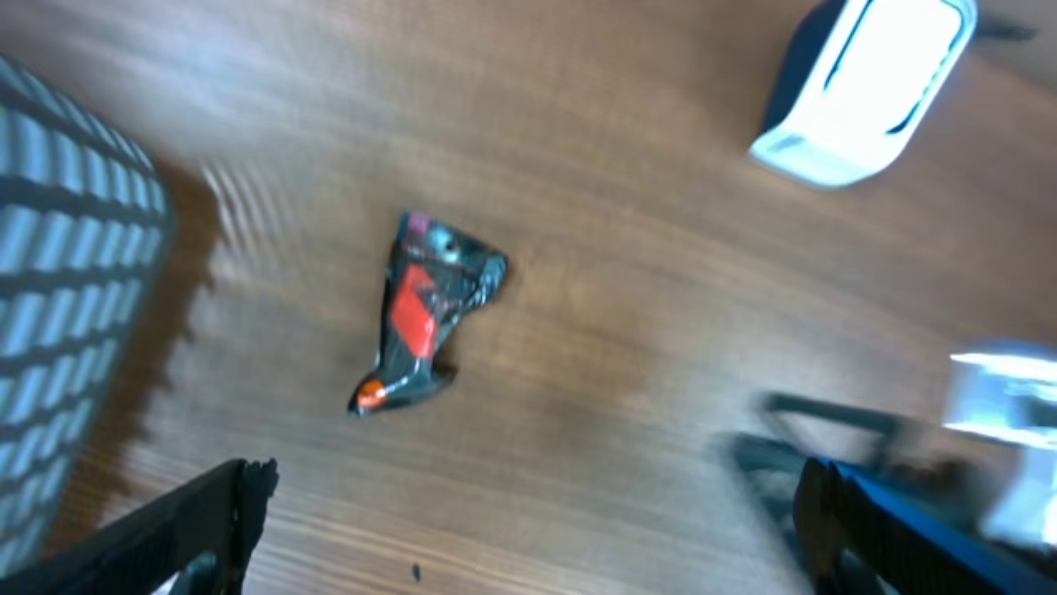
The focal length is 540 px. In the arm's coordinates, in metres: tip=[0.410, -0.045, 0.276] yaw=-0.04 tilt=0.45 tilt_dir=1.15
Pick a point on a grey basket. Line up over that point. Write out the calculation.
Grey basket: at (86, 205)
Where the gripper would land: (454, 328)
Gap right in the image ~ -0.164 m
Gap up in the image ~ 0.067 m
Image right, in the arm's axes = (cos(yaw), sin(yaw)) = (cos(-0.04), sin(-0.04)) = (0.999, -0.040)
Image up, in the arm's axes = (-sin(yaw), cos(yaw)) = (0.040, 0.999)
Move = gap right * image right + gap up * image up = -0.164 * (0.999, -0.040) + 0.067 * (0.040, 0.999) = (-0.161, 0.073) m
Target = tip + move = (0.410, -0.045) + (-0.161, 0.073) = (0.249, 0.028) m
Length of the move = sqrt((-0.161)**2 + 0.073**2) = 0.177 m
Lined up before moving (within 0.02 m)? 0.177 >= 0.02, so no
